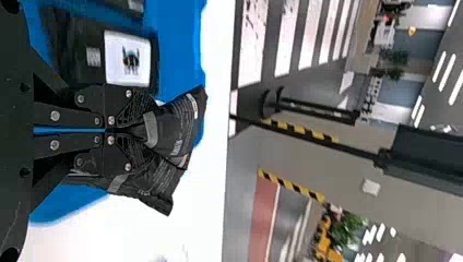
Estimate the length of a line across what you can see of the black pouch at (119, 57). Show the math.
Physical size ≈ 12.9 cm
Edge pixels: (50, 44), (157, 65)
Size in the image = √((157 - 50)² + (65 - 44)²) = 109 px
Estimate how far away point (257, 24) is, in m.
1.99
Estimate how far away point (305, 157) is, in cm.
247.4
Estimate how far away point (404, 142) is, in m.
1.35
